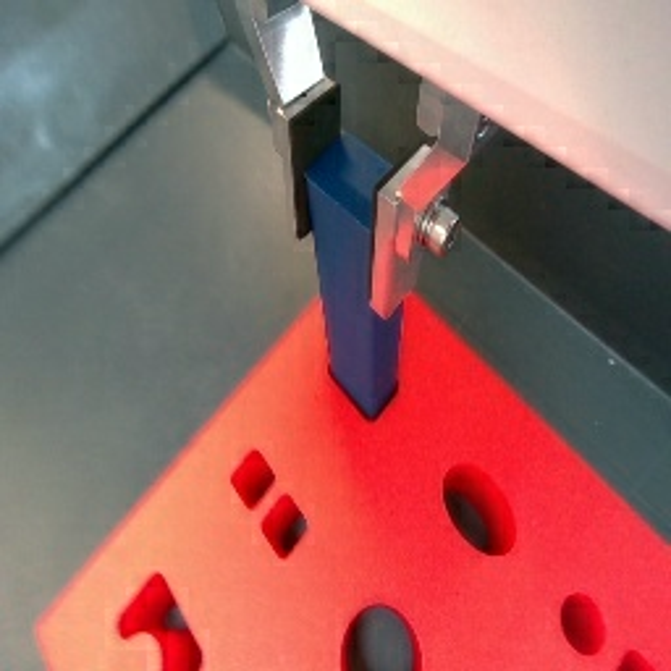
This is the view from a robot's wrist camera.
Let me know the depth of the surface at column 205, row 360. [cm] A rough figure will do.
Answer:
29
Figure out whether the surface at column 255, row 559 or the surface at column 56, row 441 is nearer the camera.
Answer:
surface at column 255, row 559
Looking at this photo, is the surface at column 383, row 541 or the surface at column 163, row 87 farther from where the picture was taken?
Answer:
surface at column 163, row 87
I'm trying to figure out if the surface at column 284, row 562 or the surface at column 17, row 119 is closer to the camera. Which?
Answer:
surface at column 284, row 562
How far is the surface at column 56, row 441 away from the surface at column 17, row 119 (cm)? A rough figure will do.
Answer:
22
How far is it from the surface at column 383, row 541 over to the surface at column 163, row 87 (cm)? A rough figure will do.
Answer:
37
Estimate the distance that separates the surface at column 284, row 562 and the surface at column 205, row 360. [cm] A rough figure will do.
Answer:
14
